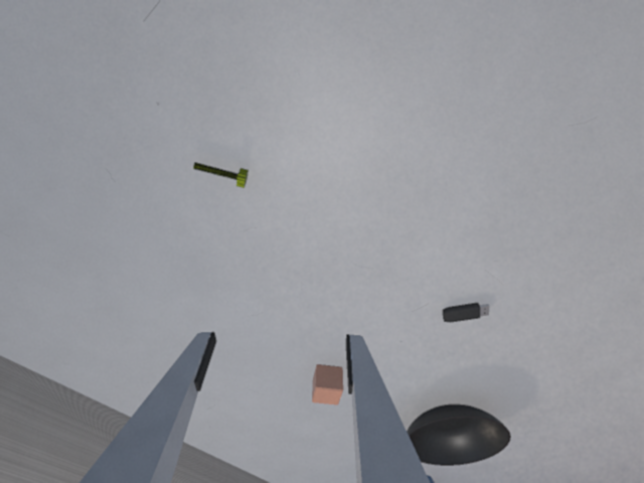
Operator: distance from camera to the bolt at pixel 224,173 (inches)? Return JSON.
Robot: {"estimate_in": 10.1}
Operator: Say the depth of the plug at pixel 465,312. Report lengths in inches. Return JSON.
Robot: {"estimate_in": 13.4}
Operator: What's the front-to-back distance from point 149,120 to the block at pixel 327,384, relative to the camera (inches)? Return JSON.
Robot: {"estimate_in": 5.6}
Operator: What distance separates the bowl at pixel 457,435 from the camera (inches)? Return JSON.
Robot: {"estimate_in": 19.2}
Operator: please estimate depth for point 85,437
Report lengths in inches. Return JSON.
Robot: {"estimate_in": 24.4}
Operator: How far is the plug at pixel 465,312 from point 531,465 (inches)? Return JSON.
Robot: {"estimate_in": 16.3}
